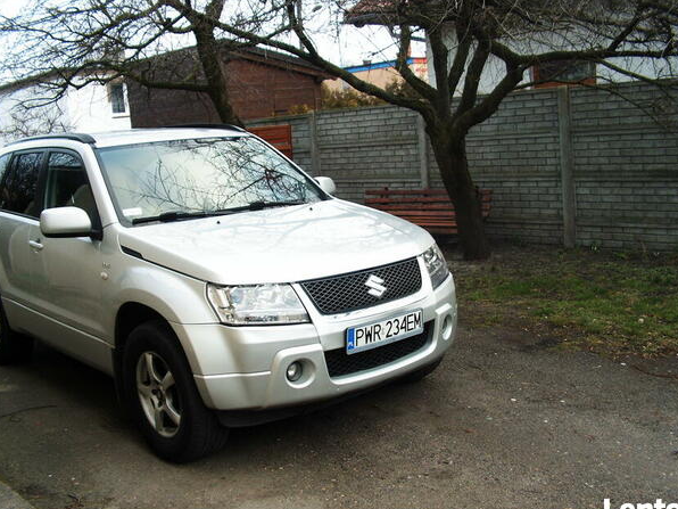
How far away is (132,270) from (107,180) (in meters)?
0.83

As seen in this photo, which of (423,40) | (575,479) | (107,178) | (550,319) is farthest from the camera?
(423,40)

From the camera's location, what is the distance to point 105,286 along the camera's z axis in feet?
15.3

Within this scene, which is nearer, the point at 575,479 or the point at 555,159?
the point at 575,479

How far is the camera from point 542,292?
7.95 meters

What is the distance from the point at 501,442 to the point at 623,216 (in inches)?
228

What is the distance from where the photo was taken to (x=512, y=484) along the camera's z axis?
3.85 meters

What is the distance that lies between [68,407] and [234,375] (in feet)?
6.83

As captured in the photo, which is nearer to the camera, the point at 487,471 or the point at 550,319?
the point at 487,471

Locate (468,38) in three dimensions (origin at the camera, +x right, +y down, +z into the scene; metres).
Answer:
(1.37, -2.29, 8.32)

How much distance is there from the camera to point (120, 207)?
190 inches

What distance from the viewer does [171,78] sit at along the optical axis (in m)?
12.0

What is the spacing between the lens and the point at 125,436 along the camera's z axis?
483 cm

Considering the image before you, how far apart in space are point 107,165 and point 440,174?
592cm

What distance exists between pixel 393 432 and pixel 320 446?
449 millimetres

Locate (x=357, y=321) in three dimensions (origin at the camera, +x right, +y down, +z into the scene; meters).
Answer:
(0.10, 0.36, 4.16)

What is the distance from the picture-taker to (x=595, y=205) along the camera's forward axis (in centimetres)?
963

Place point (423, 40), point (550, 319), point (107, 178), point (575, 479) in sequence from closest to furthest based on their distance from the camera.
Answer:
point (575, 479), point (107, 178), point (550, 319), point (423, 40)

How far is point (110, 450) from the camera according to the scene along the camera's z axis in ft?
15.2

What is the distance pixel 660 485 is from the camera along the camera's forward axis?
12.3 ft

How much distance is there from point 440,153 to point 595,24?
109 inches

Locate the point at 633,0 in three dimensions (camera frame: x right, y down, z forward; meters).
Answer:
(2.59, -2.24, 6.91)

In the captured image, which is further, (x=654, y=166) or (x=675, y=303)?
(x=654, y=166)
